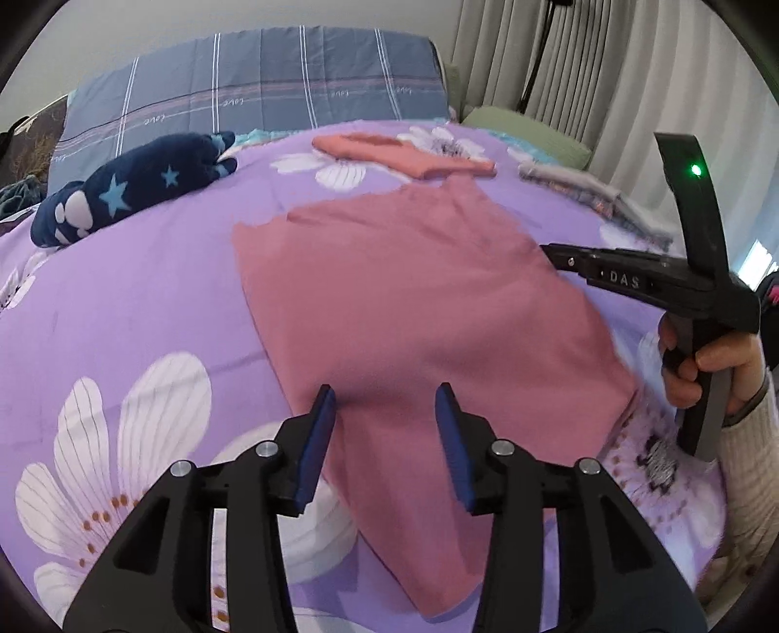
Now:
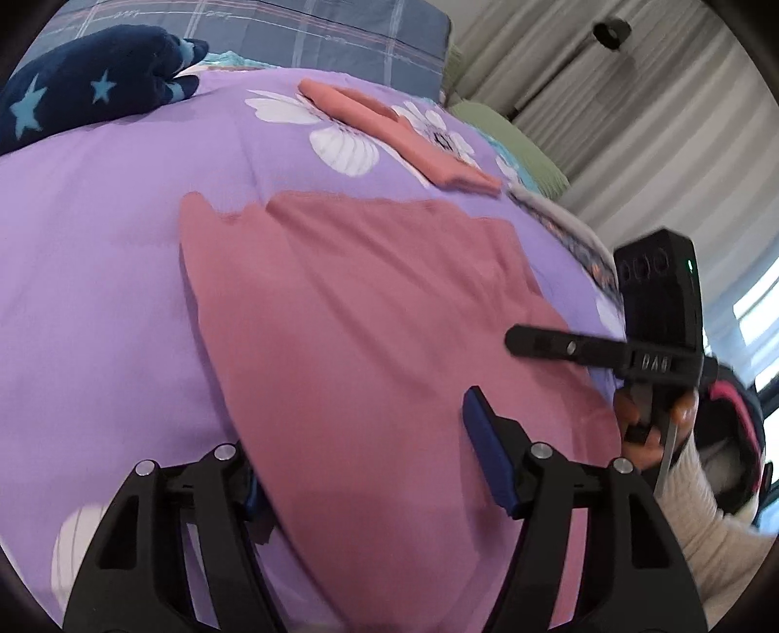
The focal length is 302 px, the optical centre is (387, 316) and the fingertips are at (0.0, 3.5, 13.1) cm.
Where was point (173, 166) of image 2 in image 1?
[231, 210]
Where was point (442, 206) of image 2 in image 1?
[411, 188]
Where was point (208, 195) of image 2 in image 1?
[249, 221]
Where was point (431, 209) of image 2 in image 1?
[401, 192]
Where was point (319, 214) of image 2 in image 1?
[320, 212]
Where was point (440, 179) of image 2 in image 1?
[419, 173]
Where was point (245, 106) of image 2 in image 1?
[271, 168]
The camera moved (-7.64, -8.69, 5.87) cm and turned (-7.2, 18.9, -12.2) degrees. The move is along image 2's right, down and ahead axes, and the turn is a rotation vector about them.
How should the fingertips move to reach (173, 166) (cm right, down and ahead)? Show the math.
Same point in image 1: (231, 210)
Lens distortion: significant, but it mostly cancels in the depth
With the camera's turn undone = (231, 210) rotated by (7.2, -18.9, 12.2) degrees = (98, 72)
Disparity in y = 72 − 166 = -94 px
Pixels from centre = 72 − 316 = -244 px
Depth = (focal length × move down − pixels from centre × move ahead) ÷ disparity = (302 × (-8.69) − (-244) × 5.87) ÷ (-94) = (-2624.38 − (-1432.28)) ÷ (-94) = -1192.1 ÷ (-94) = 12.7 cm
Right of the camera ≈ -12.6 cm
Down from the camera ≈ -8.8 cm
From the fingertips = (right, down, depth) − fingertips = (-12.6, -8.8, 12.7) − (0.0, 3.5, 13.1) = (-12.6, -12.3, -0.4) cm
Between the fingers? no
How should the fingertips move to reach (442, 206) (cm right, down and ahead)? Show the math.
Same point in image 1: (411, 188)
Lens distortion: small
With the camera's turn undone = (411, 188) rotated by (7.2, -18.9, 12.2) degrees = (342, 136)
Disparity in x = 342 − 442 = -100 px
Pixels from centre = 342 − 387 = -45 px
Depth = (focal length × move right − pixels from centre × move ahead) ÷ disparity = (302 × (-7.64) − (-45) × 5.87) ÷ (-100) = (-2307.28 − (-264.15)) ÷ (-100) = -2043.13 ÷ (-100) = 20.4 cm
Right of the camera ≈ 4.0 cm
Down from the camera ≈ -8.0 cm
From the fingertips = (right, down, depth) − fingertips = (4.0, -8.0, 20.4) − (0.0, 3.5, 13.1) = (4.0, -11.5, 7.3) cm
Between the fingers? no
